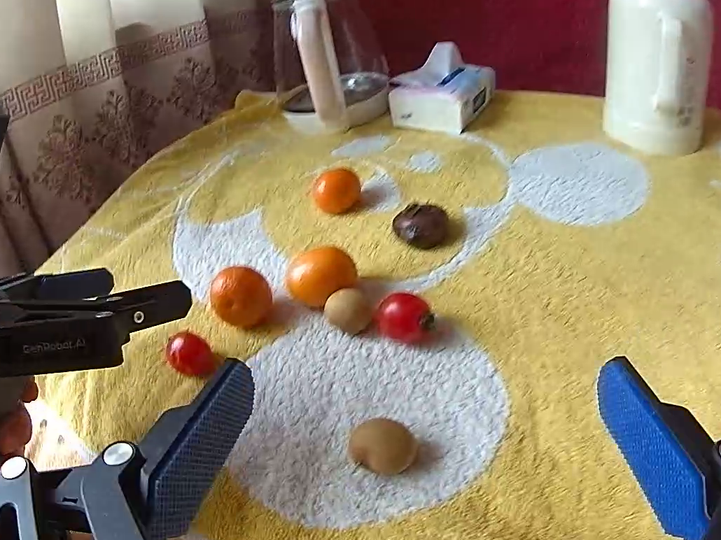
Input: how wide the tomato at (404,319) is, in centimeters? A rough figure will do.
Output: 3 centimeters
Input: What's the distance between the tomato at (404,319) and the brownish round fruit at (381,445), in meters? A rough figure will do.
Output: 0.08 meters
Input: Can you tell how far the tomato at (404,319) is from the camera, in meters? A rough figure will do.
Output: 0.23 meters
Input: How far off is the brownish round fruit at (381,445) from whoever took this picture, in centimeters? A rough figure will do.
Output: 17 centimeters
